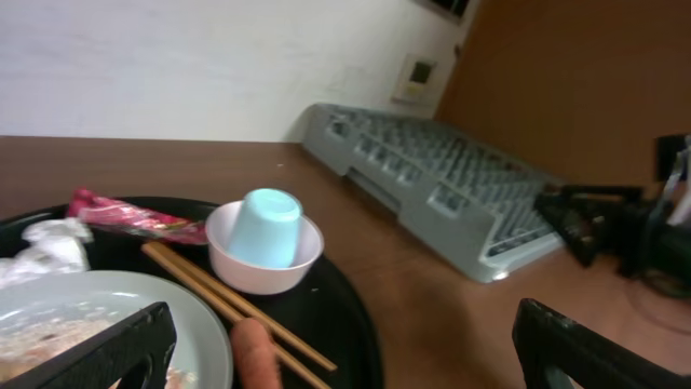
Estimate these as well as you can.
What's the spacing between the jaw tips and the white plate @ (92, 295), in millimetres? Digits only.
285
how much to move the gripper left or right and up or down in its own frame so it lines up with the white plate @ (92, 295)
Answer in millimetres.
208 left; 127 down
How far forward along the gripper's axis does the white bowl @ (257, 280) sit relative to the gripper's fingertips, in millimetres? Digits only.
193
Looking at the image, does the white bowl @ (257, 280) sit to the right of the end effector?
Nope
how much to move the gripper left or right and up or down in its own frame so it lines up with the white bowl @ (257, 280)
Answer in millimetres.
85 left; 148 down
